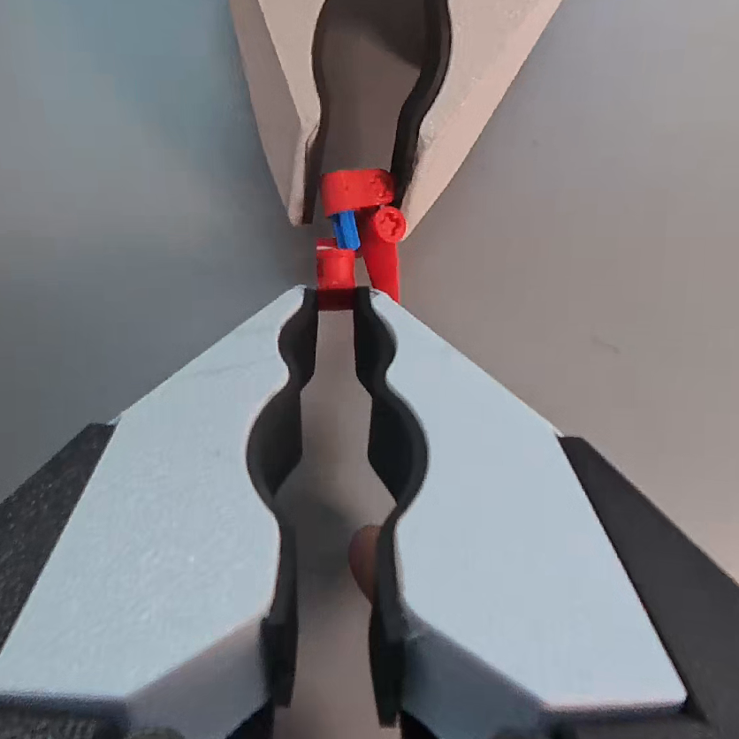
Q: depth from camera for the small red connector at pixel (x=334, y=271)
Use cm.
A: 14.1
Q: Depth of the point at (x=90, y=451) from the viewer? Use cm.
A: 9.0
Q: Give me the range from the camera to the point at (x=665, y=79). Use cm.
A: 18.7
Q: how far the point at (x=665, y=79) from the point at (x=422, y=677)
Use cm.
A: 17.1
